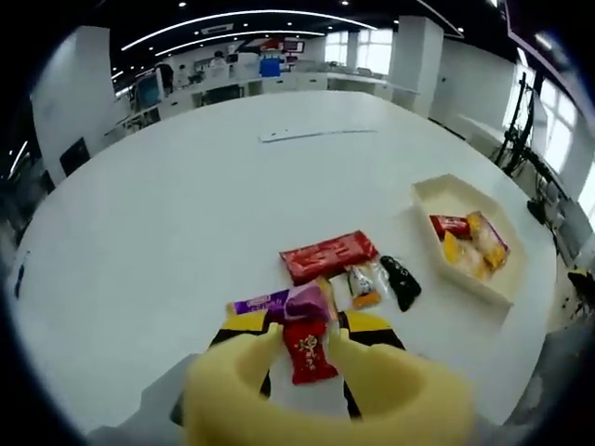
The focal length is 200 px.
[INFO] the white table at [167, 223] depth (from camera): 8.0 in
[INFO] point [396, 81]/the hexagonal tray at [437, 200] closer to camera: the hexagonal tray at [437, 200]
[INFO] point [207, 79] vs point [315, 81] nearer camera: point [207, 79]
[INFO] distance from camera to point [456, 226]: 7.2 in
[INFO] point [260, 206] observed depth: 8.8 in
[INFO] deeper of point [467, 154] and point [159, 117]: point [159, 117]
